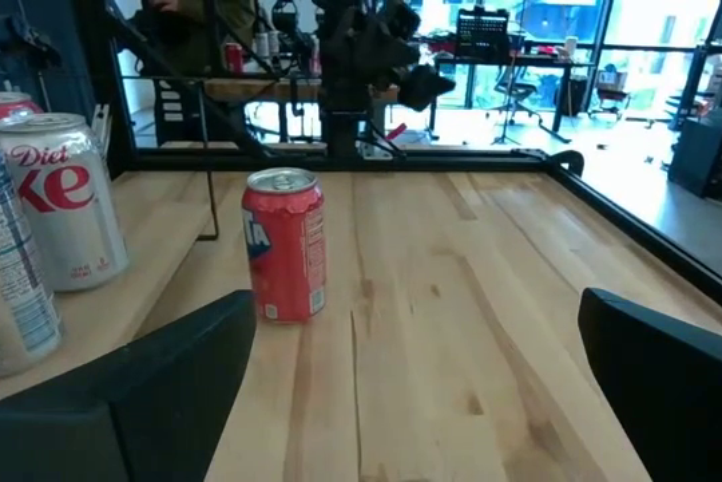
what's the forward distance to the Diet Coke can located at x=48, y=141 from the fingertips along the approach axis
19.4 cm
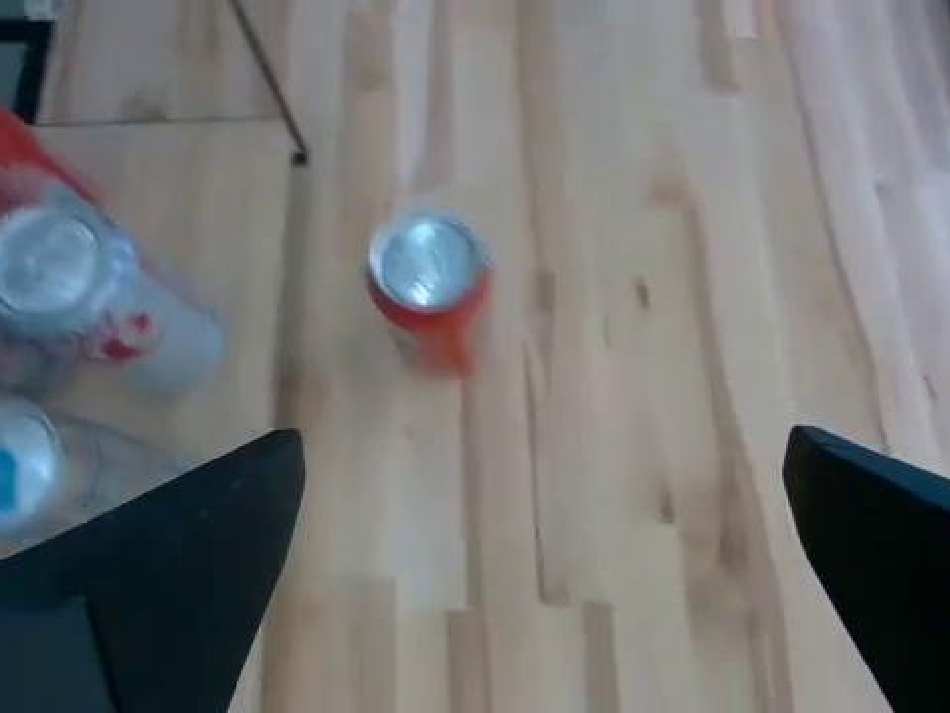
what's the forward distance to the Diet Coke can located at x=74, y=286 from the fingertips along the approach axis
17.3 cm
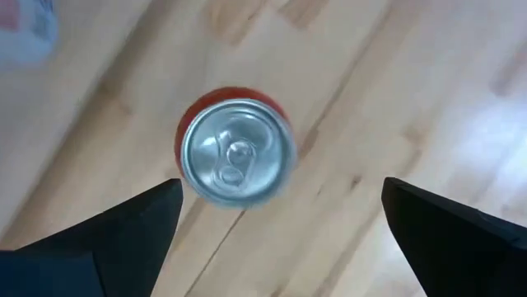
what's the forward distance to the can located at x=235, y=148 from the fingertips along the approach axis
2.2 cm
